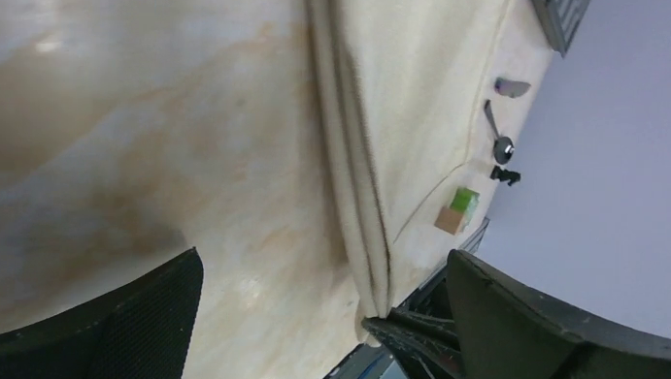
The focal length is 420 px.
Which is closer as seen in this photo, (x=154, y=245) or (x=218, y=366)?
(x=154, y=245)

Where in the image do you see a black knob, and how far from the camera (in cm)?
[503, 175], 66.4 cm

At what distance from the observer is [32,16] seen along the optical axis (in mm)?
86

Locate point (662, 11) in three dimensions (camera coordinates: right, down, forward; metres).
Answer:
(0.499, -0.272, 0.659)

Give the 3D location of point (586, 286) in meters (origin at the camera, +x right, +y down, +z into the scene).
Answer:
(0.475, 0.185, 0.796)

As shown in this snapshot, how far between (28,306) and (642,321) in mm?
930

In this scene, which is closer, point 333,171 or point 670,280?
point 333,171

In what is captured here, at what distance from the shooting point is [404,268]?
1.444 feet

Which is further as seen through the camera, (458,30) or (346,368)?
(346,368)

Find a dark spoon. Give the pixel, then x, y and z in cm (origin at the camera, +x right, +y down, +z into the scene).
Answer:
(501, 142), at (23.0, -6.6, 59.2)

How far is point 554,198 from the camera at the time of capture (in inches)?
31.25

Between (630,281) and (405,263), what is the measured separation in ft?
1.85

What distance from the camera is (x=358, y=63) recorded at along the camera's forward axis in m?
0.18

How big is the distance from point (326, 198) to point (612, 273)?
75.5cm

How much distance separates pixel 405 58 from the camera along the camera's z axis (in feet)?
0.76

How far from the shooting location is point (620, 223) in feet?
2.44

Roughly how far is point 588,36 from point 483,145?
1.185 feet

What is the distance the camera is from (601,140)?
0.73 meters

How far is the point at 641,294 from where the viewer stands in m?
0.75
